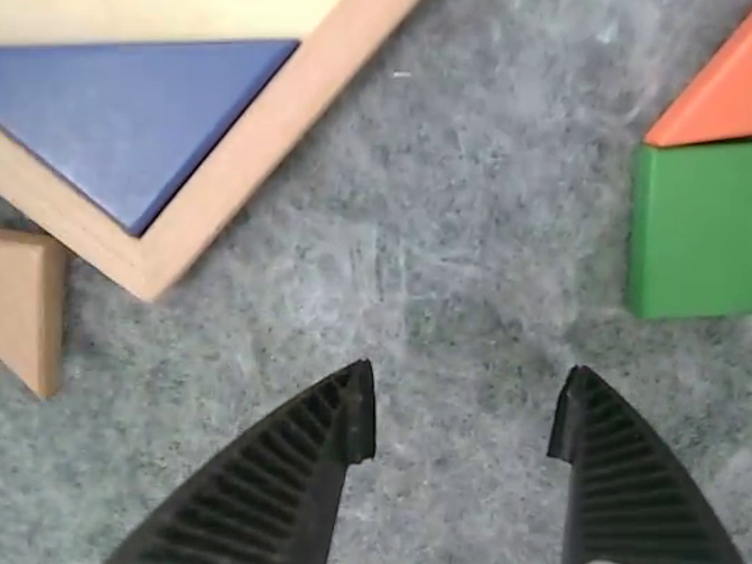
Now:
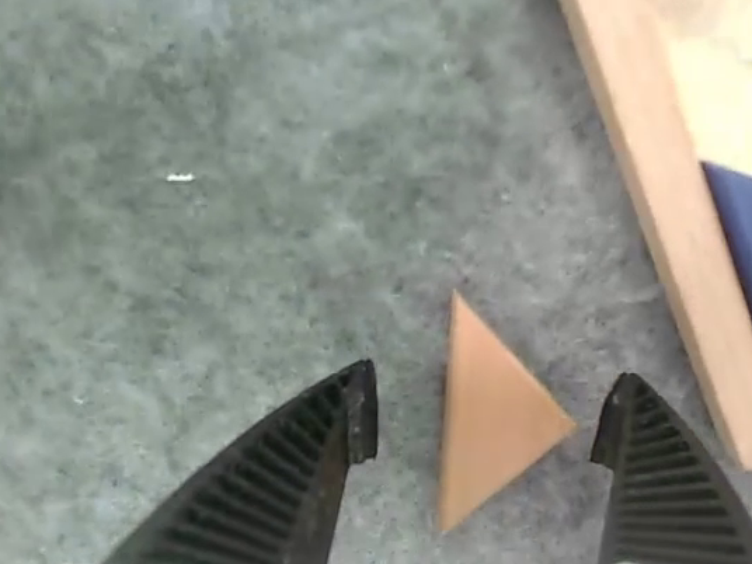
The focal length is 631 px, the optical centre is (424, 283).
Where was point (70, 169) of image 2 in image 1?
out of view
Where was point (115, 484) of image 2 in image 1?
out of view
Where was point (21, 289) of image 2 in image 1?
out of view
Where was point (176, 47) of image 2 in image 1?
out of view
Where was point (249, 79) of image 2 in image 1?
out of view
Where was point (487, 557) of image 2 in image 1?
[35, 471]
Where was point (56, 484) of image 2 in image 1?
out of view
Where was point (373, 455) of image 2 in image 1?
on the gripper
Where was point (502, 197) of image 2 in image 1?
out of view
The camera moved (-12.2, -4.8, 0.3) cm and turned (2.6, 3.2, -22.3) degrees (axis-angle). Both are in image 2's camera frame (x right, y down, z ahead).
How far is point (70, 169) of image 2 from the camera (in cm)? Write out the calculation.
In image 1: out of view, so can't triangulate
Depth ≈ 11.6 cm
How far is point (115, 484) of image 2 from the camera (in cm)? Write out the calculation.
In image 1: out of view, so can't triangulate
Depth ≈ 13.1 cm
